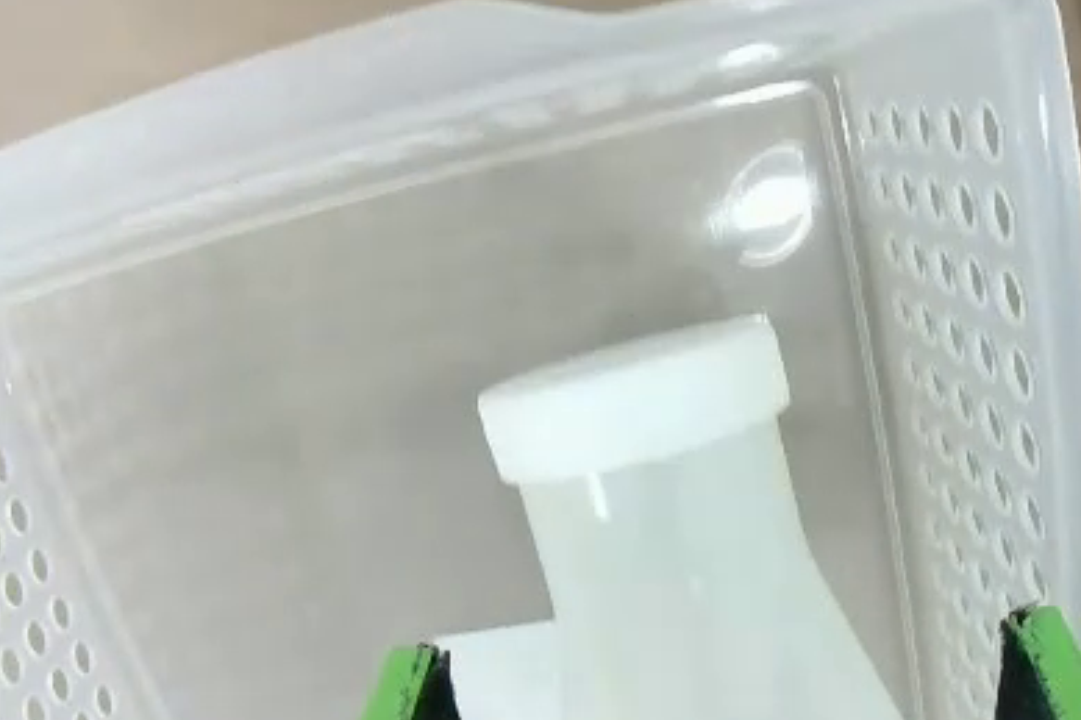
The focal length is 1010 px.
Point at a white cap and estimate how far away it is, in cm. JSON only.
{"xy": [643, 401], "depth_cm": 14.7}
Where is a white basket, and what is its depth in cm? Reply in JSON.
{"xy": [123, 346], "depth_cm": 18.9}
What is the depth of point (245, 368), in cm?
19.4
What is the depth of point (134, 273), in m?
0.185
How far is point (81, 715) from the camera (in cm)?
18.9
